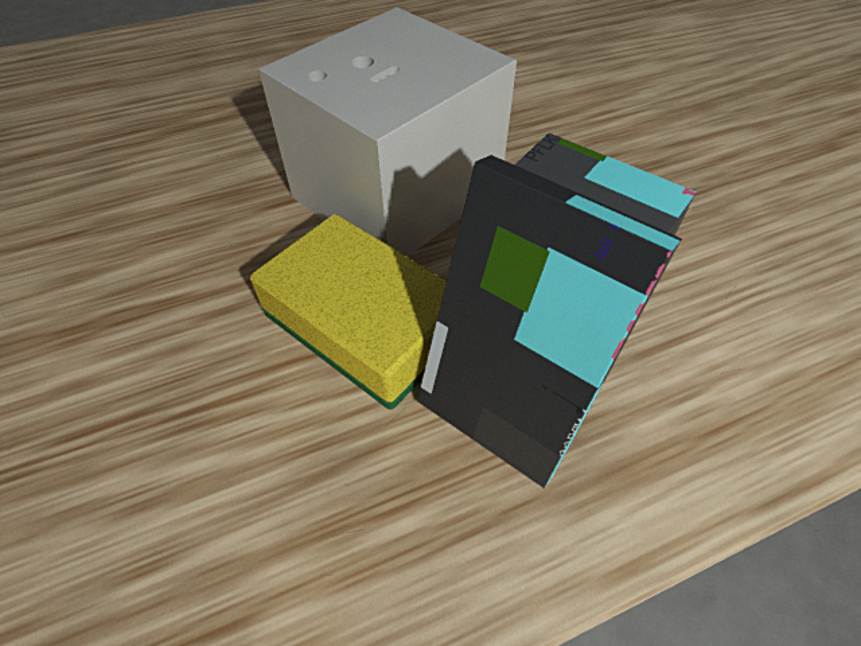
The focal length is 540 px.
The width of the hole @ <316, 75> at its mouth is 10mm.
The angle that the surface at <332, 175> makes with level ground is 90 deg.
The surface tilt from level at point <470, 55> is 0 deg.
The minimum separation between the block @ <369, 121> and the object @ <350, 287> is 7mm.
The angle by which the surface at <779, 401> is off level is 0 deg.
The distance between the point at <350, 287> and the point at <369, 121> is 72mm.
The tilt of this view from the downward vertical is 37 deg.
